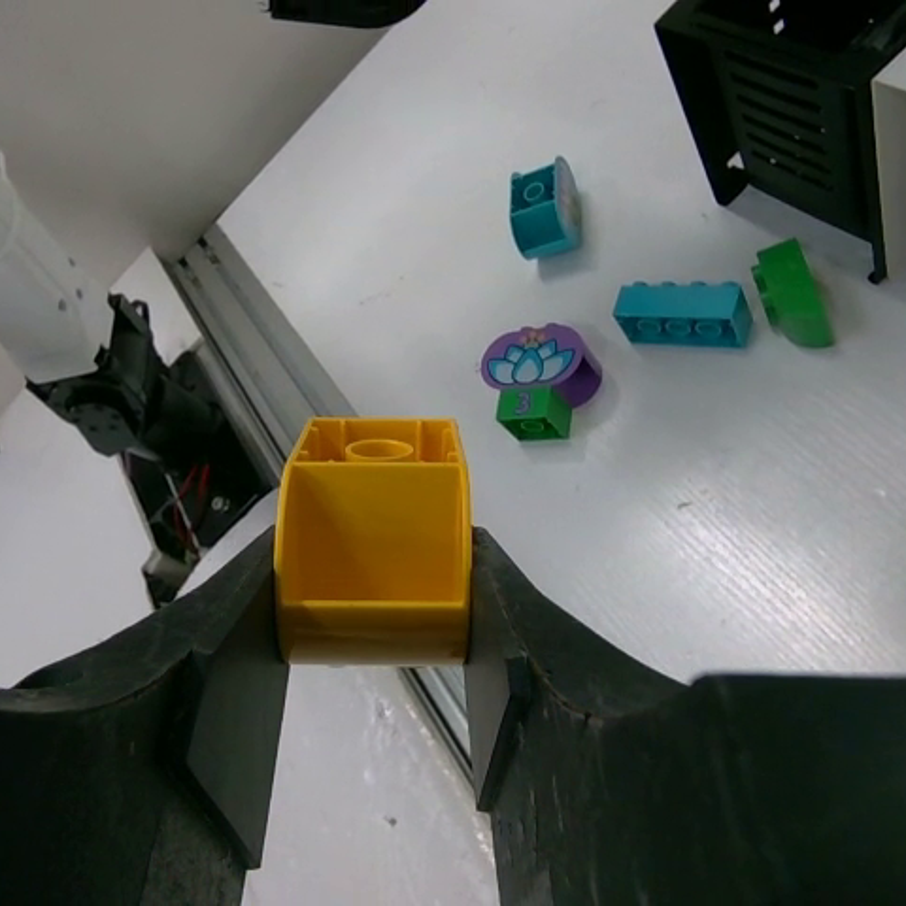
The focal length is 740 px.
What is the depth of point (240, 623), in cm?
9.6
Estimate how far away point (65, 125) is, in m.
0.678
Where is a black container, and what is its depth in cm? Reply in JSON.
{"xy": [771, 74], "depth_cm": 29.9}
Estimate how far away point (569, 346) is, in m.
0.410
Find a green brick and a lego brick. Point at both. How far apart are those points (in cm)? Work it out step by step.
Green brick: pixel (535, 414), depth ≈ 40.6 cm
Lego brick: pixel (657, 312), depth ≈ 38.9 cm
Difference across the image ≈ 8.2 cm
Depth difference = 40.6 - 38.9 = 1.7 cm
Straight-line distance = √(difference across the image² + depth difference²) = √(8.2² + 1.7²) = 8.4 cm
